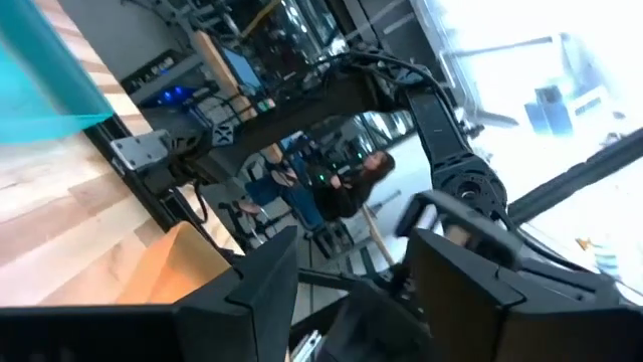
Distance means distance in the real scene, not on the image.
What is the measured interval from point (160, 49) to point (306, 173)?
2314 millimetres

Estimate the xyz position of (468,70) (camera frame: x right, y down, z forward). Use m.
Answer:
(1.829, -1.439, 4.114)

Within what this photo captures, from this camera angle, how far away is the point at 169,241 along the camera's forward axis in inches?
16.42

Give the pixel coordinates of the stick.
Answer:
[376, 234]

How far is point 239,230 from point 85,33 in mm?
1764

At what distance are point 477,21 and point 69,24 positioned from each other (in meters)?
3.84

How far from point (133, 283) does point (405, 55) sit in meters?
4.74

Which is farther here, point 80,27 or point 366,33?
point 366,33

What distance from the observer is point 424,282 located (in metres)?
0.09

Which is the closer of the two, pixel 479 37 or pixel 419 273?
pixel 419 273

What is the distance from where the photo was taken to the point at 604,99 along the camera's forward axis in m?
2.56

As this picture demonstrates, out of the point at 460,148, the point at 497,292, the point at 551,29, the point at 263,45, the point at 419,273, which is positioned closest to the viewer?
the point at 497,292

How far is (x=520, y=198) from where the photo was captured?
54.8 centimetres

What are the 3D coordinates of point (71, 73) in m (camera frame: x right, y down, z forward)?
(-0.344, -0.150, 0.437)

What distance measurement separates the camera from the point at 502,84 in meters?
3.65

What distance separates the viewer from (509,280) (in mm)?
68

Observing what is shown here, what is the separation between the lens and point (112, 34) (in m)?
2.58

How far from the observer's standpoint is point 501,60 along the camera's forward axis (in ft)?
11.33
